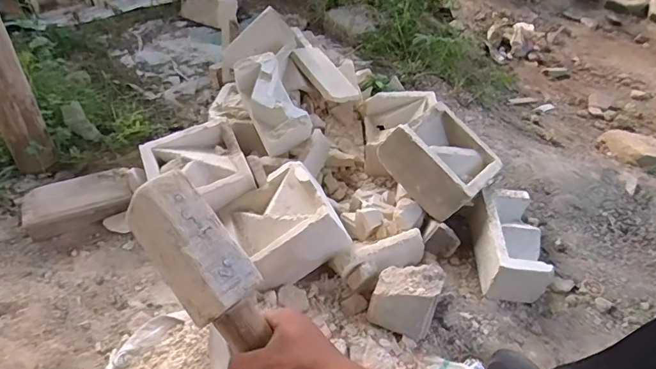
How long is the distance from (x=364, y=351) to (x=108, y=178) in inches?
25.82

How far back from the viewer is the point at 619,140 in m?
1.507

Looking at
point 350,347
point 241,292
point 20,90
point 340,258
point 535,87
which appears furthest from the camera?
point 535,87

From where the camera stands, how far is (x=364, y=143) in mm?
1176

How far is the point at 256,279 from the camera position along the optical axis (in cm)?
42.7

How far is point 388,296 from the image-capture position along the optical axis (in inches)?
30.22

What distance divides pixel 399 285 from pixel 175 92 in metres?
0.934

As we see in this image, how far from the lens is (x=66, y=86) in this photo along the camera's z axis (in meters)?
1.122

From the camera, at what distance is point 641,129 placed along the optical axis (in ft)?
5.347

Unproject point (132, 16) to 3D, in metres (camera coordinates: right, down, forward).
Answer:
(-0.722, -0.618, 1.706)

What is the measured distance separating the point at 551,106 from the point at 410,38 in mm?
631

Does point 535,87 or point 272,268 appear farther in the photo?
point 535,87

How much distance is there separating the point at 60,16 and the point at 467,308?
68.46 inches

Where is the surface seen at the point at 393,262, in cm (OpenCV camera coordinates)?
(12.3, 14.7, 87.1)

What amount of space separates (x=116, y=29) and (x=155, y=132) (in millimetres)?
693

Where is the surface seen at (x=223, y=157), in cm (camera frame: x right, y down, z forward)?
(-22.3, -5.8, 98.8)

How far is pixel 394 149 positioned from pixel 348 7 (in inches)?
36.52

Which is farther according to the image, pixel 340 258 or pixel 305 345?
pixel 340 258

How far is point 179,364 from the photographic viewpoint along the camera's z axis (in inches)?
27.85

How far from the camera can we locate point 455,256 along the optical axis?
957mm

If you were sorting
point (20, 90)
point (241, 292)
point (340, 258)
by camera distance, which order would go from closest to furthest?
point (241, 292) → point (340, 258) → point (20, 90)

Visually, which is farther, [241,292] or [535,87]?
[535,87]

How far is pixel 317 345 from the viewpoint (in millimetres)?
427
